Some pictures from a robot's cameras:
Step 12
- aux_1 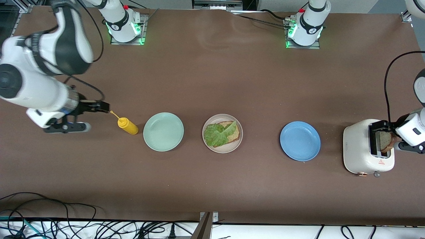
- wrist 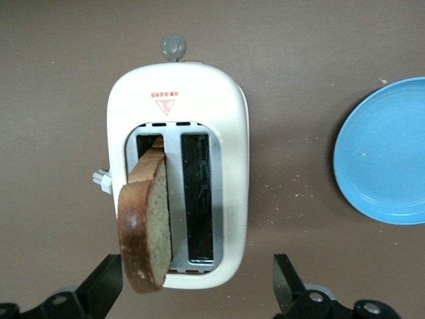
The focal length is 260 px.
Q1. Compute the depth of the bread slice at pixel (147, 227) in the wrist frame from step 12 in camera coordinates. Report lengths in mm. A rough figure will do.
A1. 183 mm.

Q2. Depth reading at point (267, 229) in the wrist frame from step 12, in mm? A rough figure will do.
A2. 408 mm.

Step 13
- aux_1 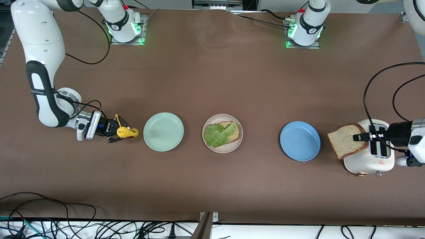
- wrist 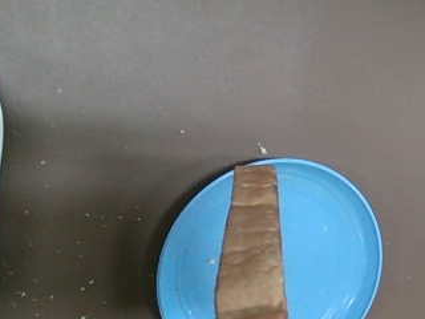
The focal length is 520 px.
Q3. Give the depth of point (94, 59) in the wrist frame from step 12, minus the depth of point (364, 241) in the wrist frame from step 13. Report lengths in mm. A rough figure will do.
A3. -62 mm.

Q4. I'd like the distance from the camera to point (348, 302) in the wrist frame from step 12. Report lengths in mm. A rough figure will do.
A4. 421 mm.

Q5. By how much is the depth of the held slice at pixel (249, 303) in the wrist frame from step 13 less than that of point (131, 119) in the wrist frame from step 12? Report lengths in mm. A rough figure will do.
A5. 88 mm.

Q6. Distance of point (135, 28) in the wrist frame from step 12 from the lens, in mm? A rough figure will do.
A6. 361 mm.

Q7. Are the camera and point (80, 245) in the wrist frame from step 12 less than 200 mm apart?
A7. Nope.

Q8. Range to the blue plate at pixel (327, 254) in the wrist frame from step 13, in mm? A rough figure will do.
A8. 443 mm.

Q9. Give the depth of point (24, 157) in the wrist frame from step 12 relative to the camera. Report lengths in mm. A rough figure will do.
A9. 424 mm.

